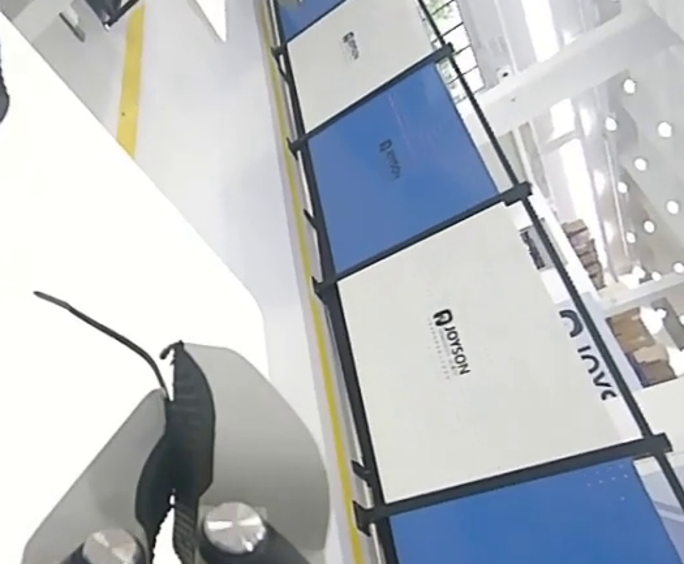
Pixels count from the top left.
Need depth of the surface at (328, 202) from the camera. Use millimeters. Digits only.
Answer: 3170
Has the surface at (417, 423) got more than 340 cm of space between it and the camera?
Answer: no
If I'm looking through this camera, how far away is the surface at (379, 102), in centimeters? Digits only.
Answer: 339.5
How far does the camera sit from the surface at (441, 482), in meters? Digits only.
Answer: 2.142
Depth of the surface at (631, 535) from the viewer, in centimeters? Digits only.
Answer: 182.6
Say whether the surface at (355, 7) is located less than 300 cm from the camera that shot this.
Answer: no
